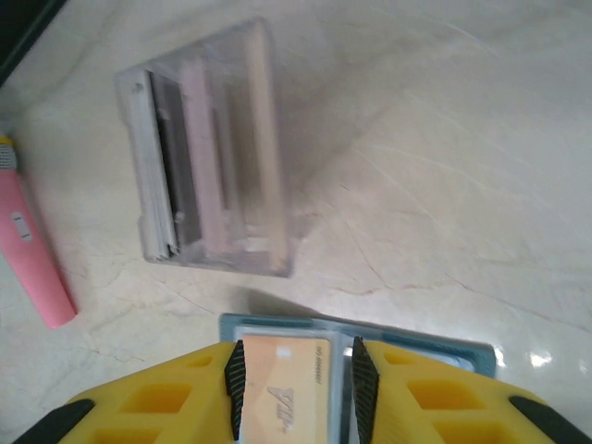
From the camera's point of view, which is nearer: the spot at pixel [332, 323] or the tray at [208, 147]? Looks like the tray at [208, 147].
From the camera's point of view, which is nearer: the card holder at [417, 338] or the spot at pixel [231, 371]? Looks like the spot at pixel [231, 371].
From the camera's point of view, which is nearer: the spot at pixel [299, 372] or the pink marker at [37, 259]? Looks like the spot at pixel [299, 372].
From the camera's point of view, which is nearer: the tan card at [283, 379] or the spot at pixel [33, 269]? Looks like the tan card at [283, 379].
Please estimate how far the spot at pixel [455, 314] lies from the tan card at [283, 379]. 10.4 cm or so.
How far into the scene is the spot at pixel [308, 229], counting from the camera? About 21.4 cm.
